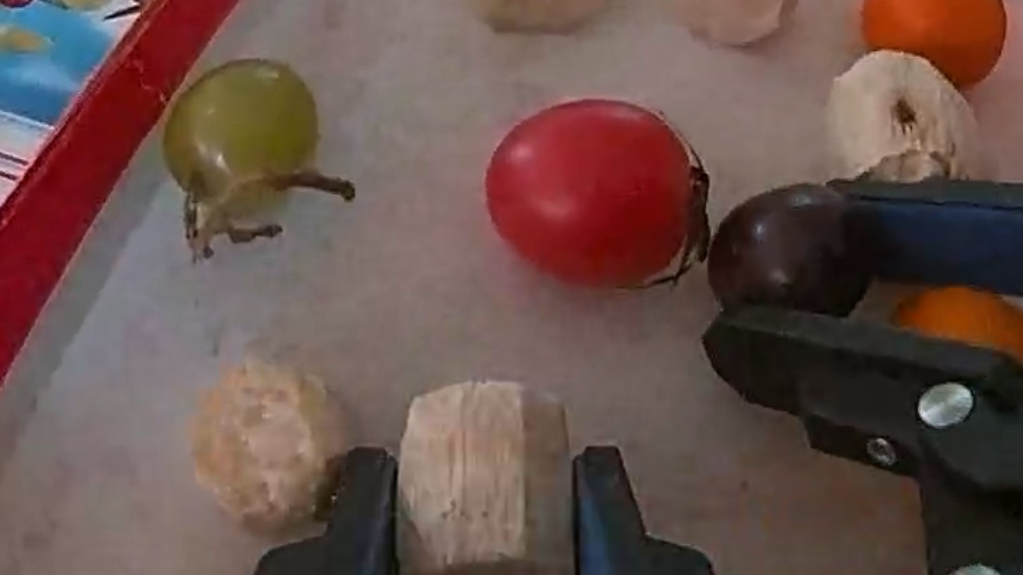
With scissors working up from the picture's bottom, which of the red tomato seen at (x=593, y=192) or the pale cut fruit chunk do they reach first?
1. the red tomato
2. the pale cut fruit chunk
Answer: 2. the pale cut fruit chunk
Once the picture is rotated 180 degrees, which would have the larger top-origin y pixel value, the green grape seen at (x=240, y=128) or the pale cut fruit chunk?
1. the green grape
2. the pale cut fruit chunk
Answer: 1. the green grape
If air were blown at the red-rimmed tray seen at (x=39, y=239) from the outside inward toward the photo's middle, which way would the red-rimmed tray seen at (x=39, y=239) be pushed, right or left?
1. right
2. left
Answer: 1. right
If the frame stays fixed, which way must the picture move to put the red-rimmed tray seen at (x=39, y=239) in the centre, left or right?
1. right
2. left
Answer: 1. right
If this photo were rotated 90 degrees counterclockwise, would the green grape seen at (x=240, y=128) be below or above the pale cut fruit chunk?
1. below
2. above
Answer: 1. below
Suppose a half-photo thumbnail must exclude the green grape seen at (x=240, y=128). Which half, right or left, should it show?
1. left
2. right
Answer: 2. right
